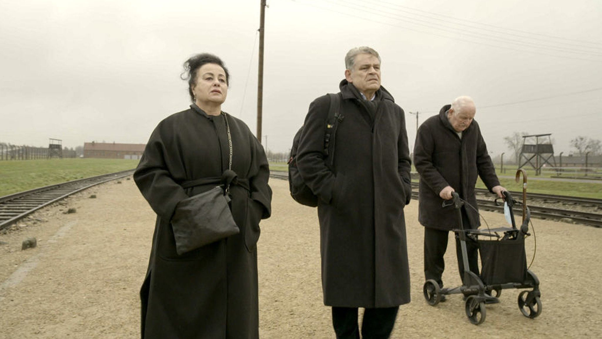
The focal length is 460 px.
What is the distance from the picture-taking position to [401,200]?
303 cm

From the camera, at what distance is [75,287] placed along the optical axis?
5270 mm

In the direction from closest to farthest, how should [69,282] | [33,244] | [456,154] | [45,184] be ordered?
[456,154] < [69,282] < [33,244] < [45,184]

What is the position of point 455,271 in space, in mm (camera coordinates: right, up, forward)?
(2027, -1335, 6016)

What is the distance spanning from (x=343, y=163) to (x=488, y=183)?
233 centimetres

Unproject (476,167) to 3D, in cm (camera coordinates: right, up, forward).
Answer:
(175, 2, 457)

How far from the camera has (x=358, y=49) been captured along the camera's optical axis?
3.13 meters

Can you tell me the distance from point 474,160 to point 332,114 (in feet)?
6.98

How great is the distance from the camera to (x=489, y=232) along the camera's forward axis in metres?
4.20

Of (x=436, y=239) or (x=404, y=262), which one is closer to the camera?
(x=404, y=262)

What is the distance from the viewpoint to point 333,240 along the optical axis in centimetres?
296

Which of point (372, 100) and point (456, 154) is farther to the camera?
point (456, 154)

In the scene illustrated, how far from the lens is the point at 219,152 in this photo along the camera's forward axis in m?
2.79

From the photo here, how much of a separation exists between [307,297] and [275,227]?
200 inches

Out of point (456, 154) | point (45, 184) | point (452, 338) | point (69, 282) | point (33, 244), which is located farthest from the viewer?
point (45, 184)

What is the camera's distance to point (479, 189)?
20.0 m

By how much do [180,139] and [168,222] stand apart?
1.60 feet

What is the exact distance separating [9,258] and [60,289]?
2.21 metres

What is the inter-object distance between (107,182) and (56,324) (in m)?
24.4

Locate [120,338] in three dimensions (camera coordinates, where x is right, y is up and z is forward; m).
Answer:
(-1.50, -1.40, 3.81)

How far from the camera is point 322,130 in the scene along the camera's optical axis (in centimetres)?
307

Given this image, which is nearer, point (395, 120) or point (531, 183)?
point (395, 120)

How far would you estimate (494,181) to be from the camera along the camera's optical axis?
181 inches
